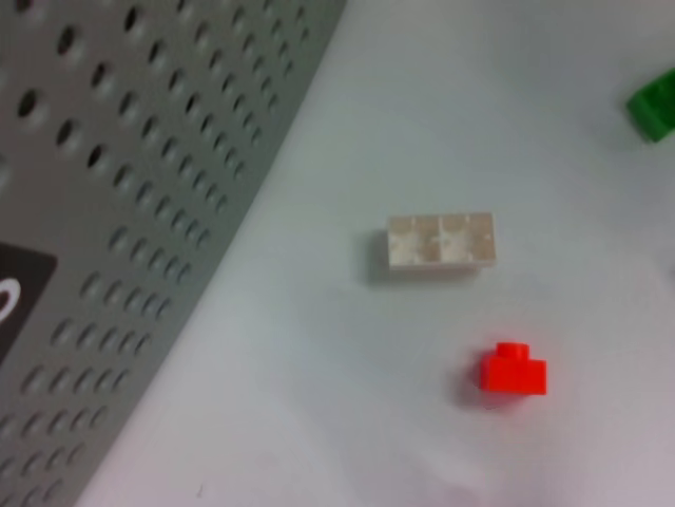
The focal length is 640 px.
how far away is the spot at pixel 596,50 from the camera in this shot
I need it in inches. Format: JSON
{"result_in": 8.2}

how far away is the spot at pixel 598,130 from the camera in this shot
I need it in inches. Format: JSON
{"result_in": 8.0}

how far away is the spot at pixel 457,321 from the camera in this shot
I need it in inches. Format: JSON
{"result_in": 7.7}

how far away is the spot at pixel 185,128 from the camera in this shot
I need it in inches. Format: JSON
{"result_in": 5.1}

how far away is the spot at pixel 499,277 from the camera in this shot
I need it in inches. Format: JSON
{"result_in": 7.8}

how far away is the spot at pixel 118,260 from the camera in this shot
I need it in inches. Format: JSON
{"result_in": 5.1}

